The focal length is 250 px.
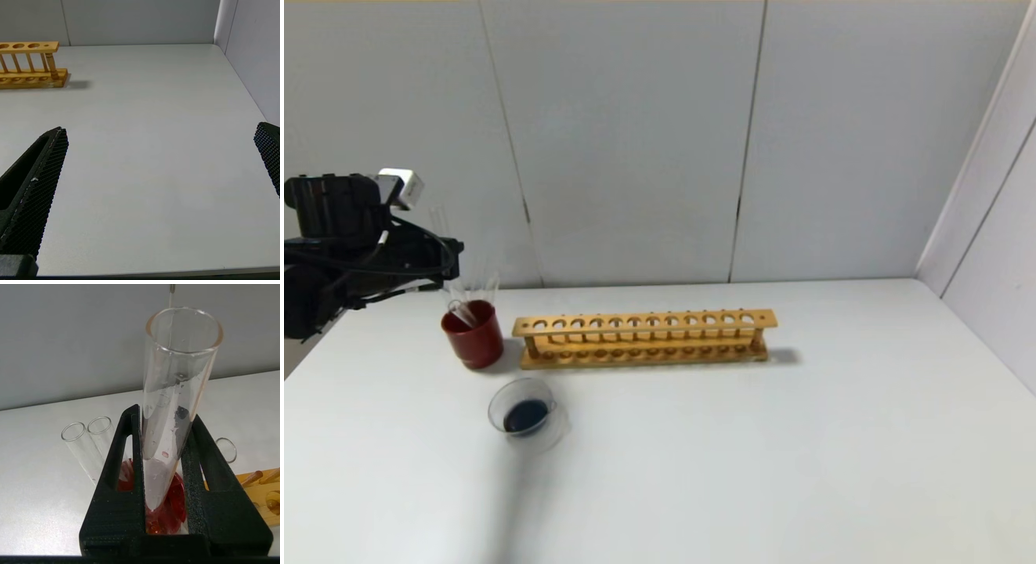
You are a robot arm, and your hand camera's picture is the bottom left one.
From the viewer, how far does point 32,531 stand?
0.31 meters

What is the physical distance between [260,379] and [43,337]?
323 mm

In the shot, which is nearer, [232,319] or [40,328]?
[40,328]

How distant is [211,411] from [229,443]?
56 millimetres

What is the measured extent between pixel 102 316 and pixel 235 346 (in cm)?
19.1

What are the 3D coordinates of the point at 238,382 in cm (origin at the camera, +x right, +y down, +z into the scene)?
(15.6, -6.6, 39.8)

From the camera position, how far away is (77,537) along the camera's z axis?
11.85 inches

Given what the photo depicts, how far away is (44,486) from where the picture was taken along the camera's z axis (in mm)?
333

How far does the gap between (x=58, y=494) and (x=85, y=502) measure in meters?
0.04

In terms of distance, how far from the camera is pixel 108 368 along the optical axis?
353 mm

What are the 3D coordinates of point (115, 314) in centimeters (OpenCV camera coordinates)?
(-2.7, -12.3, 27.8)

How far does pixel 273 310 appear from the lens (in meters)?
0.30

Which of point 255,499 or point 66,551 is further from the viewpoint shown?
point 66,551

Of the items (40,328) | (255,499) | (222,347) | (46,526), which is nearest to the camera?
(255,499)

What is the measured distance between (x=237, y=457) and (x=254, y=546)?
0.967ft

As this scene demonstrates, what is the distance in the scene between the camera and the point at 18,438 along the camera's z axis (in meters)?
0.37

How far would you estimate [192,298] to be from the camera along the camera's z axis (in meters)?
0.27

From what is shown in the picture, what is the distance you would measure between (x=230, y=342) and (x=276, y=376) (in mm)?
113

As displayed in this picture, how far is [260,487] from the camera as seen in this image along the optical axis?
0.24 metres

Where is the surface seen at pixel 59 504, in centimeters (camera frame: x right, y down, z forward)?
(-10.4, 10.3, 32.0)

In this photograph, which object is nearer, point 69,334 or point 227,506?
point 227,506

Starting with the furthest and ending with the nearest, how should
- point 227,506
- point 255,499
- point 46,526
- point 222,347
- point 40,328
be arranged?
point 222,347 → point 46,526 → point 40,328 → point 255,499 → point 227,506

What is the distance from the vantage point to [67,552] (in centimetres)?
29.3
